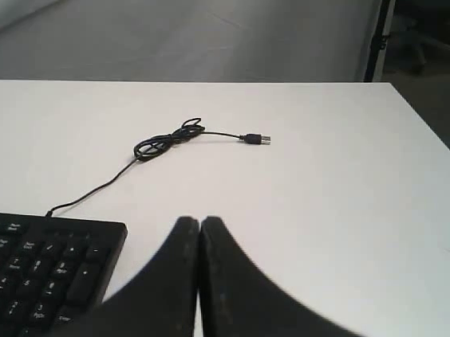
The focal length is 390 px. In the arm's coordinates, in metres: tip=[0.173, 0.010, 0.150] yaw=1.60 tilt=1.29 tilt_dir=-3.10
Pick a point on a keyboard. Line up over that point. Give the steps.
Keyboard: pixel (19, 275)
Where the gripper would land: below the image
Error right in the image ~ -0.132 m
Error up in the image ~ 0.107 m
Image right, in the arm's axes = (cos(yaw), sin(yaw)) = (cos(1.60), sin(1.60)) = (-0.029, 1.000)
Image up, in the arm's axes = (-sin(yaw), cos(yaw)) = (-1.000, -0.029)
Move = error right * image right + error up * image up = -0.132 * (-0.029, 1.000) + 0.107 * (-1.000, -0.029) = (-0.103, -0.135) m
Target = tip + move = (0.173, 0.010) + (-0.103, -0.135) = (0.070, -0.125) m
Length of the move = sqrt((-0.103)**2 + (-0.135)**2) = 0.170 m
Lined up before moving (within 0.02 m)? 0.170 >= 0.02, so no
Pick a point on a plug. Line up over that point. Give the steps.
Plug: pixel (255, 139)
Where the gripper would land: below the image
Error right in the image ~ 0.072 m
Error up in the image ~ 0.321 m
Image right, in the arm's axes = (cos(yaw), sin(yaw)) = (cos(1.60), sin(1.60)) = (-0.029, 1.000)
Image up, in the arm's axes = (-sin(yaw), cos(yaw)) = (-1.000, -0.029)
Move = error right * image right + error up * image up = 0.072 * (-0.029, 1.000) + 0.321 * (-1.000, -0.029) = (-0.323, 0.063) m
Target = tip + move = (0.173, 0.010) + (-0.323, 0.063) = (-0.150, 0.073) m
Length of the move = sqrt((-0.323)**2 + 0.063**2) = 0.329 m
Lined up before moving (within 0.02 m)? 0.329 >= 0.02, so no
